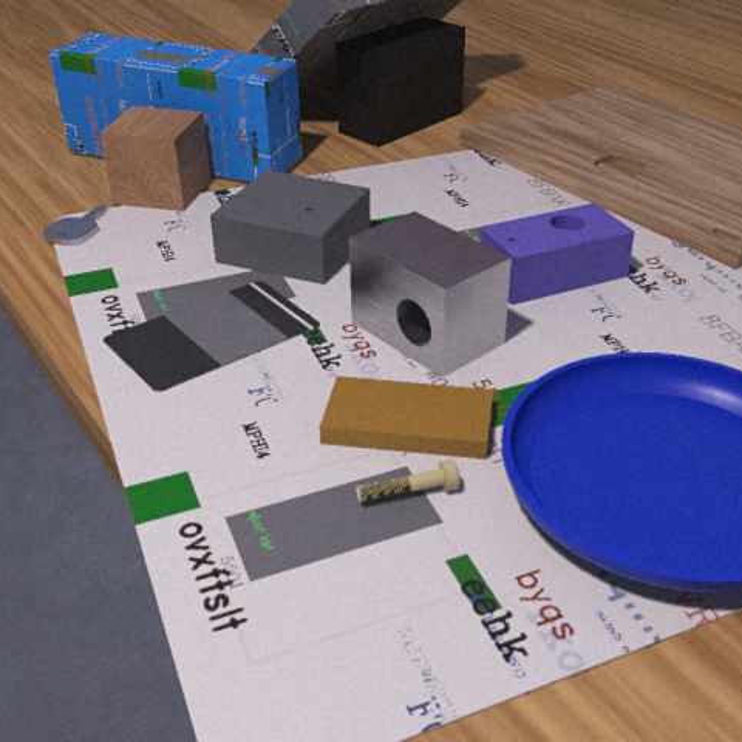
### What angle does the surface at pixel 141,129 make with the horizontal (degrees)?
1

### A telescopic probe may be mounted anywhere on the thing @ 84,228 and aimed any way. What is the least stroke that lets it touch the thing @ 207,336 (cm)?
9.3

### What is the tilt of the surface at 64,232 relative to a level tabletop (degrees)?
3

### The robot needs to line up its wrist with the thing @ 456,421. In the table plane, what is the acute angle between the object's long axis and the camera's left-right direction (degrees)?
10

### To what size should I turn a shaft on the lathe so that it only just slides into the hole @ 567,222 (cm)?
1.8

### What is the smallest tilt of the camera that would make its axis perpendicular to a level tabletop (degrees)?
55

